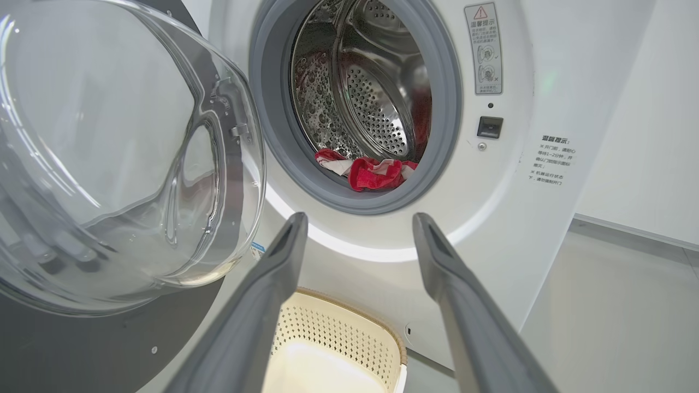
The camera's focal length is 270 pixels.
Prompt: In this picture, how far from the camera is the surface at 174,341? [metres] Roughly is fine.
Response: 0.29

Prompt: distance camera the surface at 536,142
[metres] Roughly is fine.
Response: 0.23

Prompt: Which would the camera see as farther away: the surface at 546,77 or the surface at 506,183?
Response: surface at 506,183

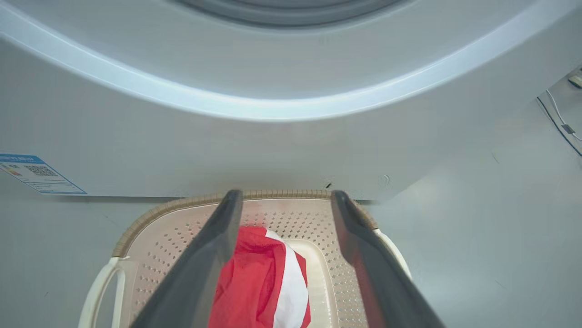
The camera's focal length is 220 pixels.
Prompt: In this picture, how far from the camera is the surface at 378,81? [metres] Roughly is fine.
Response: 0.19

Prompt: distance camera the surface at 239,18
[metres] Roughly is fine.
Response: 0.14

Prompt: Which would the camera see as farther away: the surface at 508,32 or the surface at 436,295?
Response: surface at 436,295

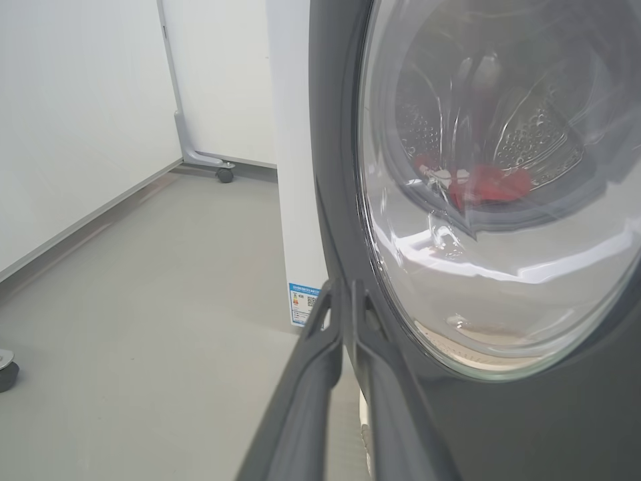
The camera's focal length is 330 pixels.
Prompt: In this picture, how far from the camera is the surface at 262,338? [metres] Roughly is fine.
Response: 0.65

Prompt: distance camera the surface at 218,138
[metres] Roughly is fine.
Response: 1.17

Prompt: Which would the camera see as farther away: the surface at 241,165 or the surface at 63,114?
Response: surface at 241,165

